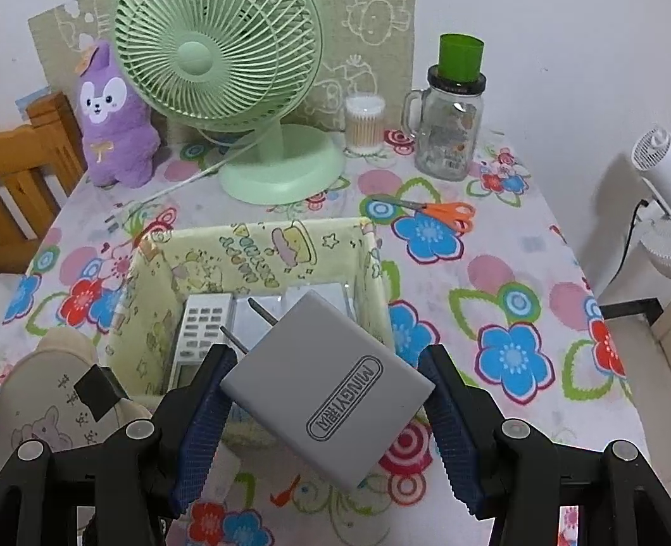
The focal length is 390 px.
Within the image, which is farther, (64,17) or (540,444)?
(64,17)

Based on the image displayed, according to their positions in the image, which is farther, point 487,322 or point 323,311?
point 487,322

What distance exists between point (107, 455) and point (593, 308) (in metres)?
0.44

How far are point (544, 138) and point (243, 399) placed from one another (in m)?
0.70

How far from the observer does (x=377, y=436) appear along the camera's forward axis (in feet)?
0.30

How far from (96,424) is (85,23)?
0.59m

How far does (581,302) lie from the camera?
1.191 ft

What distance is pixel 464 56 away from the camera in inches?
14.45

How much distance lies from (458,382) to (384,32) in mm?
524

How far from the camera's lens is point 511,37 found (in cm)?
46.4

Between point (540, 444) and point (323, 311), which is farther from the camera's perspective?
point (323, 311)

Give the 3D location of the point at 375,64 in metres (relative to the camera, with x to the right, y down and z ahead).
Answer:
(0.060, -0.302, 0.507)

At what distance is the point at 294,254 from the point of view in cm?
32.7

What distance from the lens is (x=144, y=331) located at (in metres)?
0.28

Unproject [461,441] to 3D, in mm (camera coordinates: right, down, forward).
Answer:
(28, 38, 78)

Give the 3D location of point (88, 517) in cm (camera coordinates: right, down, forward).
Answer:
(-8.1, 8.3, 9.1)

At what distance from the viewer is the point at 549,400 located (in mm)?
298

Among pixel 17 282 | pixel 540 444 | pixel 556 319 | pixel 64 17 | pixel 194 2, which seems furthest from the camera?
pixel 17 282

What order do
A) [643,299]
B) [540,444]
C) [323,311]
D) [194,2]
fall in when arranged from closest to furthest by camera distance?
[540,444] → [323,311] → [194,2] → [643,299]

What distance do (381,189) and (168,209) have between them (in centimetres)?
28.0

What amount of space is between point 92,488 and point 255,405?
0.05 metres

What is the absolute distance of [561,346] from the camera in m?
0.33

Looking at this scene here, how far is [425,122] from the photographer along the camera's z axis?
1.470 feet
